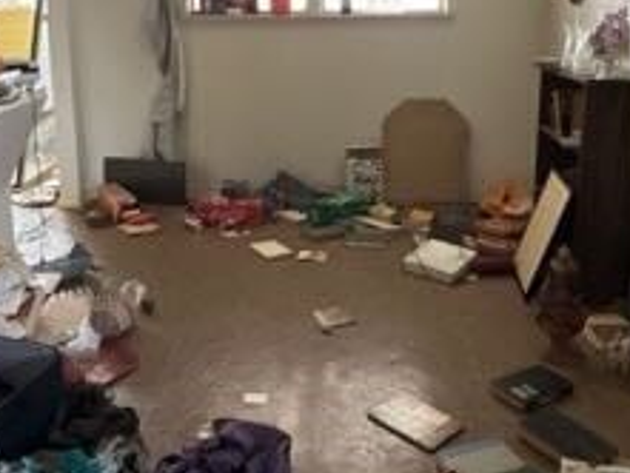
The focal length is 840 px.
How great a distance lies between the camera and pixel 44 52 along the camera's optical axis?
20.6 feet

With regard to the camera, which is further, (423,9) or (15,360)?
(423,9)

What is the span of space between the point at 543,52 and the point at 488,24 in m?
0.38

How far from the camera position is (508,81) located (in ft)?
17.2

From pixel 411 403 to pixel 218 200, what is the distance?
8.36ft

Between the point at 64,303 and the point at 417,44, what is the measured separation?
9.40ft

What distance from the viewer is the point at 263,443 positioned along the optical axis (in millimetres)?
2437

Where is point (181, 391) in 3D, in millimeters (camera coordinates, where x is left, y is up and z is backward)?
(475, -542, -2974)

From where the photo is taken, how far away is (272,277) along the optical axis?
4151mm

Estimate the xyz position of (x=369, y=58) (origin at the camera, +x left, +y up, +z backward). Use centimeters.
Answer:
(-34, 113, -522)

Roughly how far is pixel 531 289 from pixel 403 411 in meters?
1.27

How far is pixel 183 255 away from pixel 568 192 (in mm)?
1991

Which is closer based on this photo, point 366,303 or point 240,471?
point 240,471

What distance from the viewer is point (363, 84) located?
17.3ft

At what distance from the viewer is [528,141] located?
5.33 metres

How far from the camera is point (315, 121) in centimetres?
533

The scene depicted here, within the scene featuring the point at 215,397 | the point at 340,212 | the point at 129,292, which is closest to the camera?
the point at 215,397

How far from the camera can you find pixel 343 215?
16.5 feet

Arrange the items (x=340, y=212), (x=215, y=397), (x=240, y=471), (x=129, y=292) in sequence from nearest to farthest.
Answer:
(x=240, y=471)
(x=215, y=397)
(x=129, y=292)
(x=340, y=212)

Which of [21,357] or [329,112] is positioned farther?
[329,112]

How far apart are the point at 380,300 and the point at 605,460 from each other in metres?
1.48

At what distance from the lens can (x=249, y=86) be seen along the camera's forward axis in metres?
5.27

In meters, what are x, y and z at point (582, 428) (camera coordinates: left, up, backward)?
(-0.85, -0.61, -2.72)
